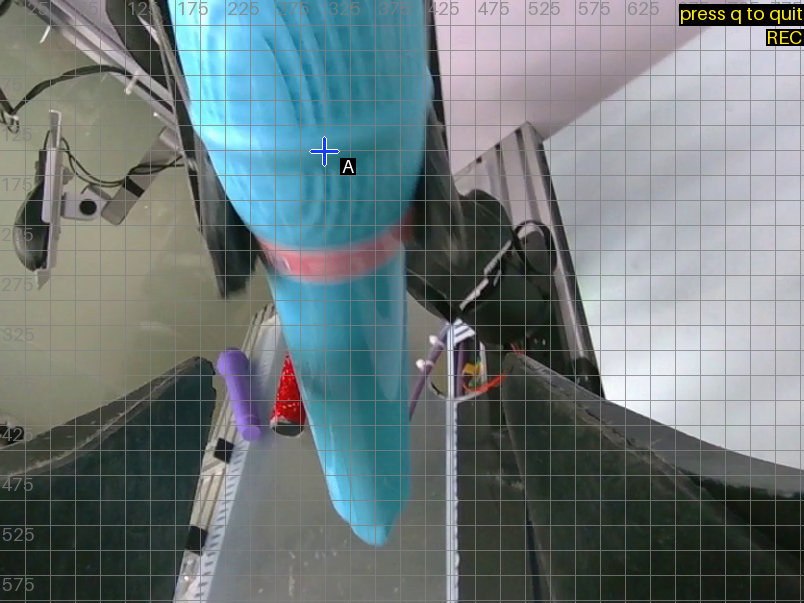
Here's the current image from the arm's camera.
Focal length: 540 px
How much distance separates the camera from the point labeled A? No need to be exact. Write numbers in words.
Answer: nine centimetres
